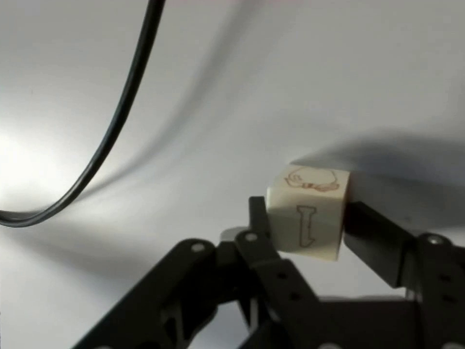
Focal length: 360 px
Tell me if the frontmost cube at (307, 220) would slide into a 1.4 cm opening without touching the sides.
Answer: no
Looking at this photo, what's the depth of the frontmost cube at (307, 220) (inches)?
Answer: About 5.6 in from the camera.
